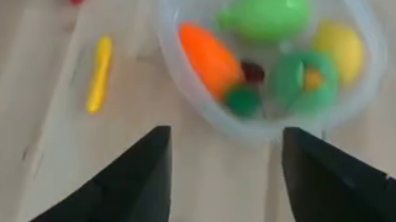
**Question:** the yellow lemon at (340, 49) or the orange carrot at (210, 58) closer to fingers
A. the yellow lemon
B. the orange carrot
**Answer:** B.

